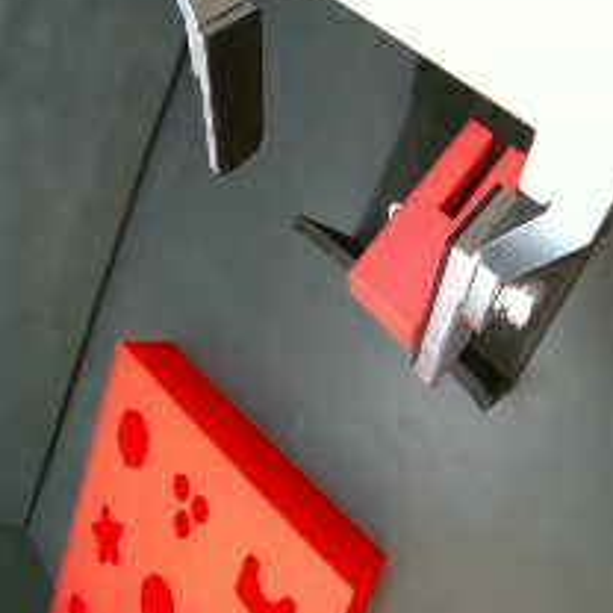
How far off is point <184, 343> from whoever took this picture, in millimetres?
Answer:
~395 mm
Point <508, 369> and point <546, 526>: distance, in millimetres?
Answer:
~67 mm
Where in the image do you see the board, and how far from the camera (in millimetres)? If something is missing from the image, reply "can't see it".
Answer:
<193, 558>, 316 mm
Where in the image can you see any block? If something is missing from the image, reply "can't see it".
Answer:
<434, 219>
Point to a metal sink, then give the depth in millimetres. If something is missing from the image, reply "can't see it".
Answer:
can't see it
